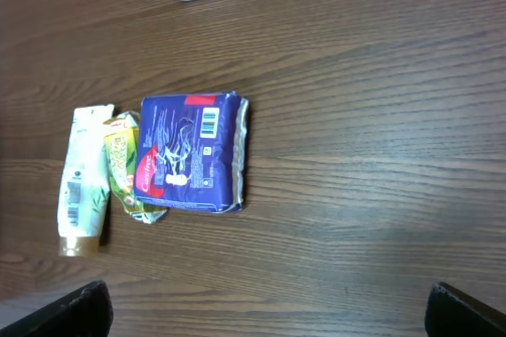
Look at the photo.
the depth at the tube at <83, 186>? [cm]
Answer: Around 44.4 cm.
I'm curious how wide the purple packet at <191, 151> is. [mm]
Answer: 127 mm wide.
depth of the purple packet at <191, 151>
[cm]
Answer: 35.5 cm, roughly.
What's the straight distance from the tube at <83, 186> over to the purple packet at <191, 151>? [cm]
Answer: 19.4 cm
